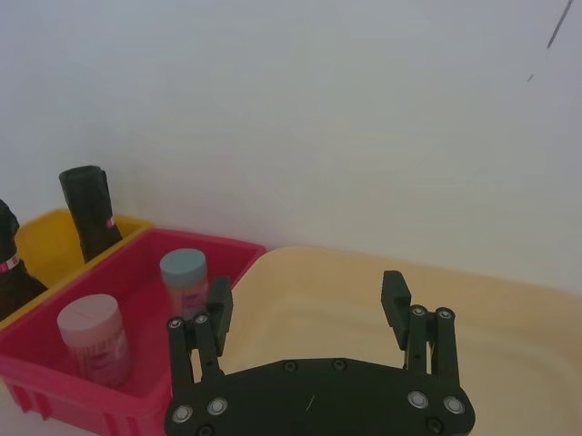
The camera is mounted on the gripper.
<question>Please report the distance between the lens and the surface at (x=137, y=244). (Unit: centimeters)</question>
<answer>46.1 cm.</answer>
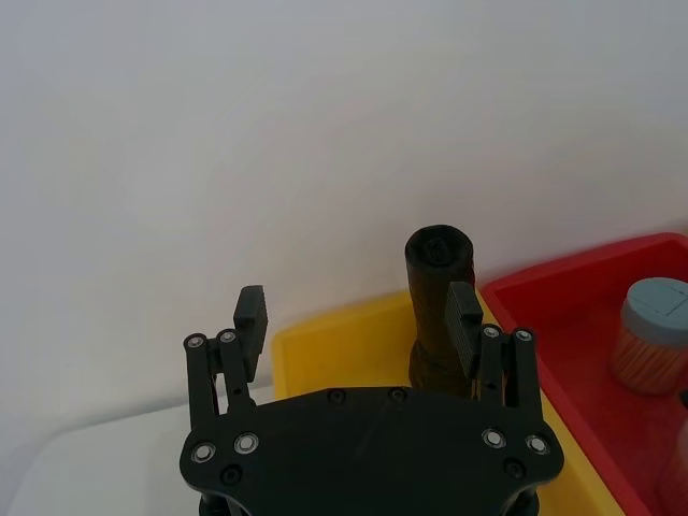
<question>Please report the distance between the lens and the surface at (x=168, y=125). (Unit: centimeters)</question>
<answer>27.2 cm.</answer>
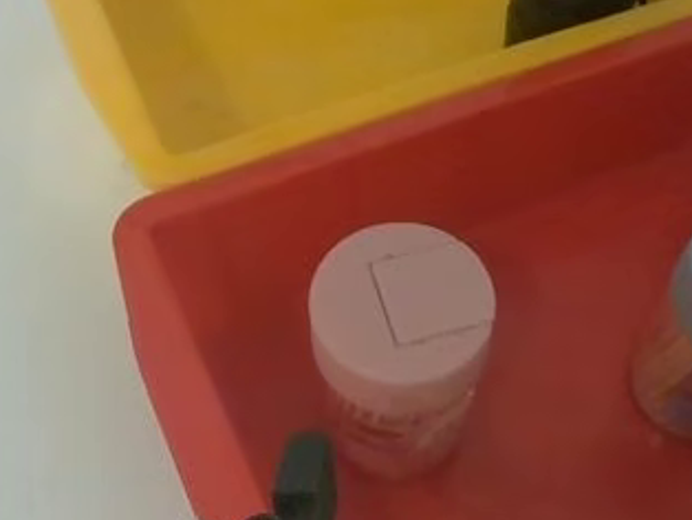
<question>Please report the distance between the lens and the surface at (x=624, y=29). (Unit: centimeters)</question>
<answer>29.6 cm.</answer>
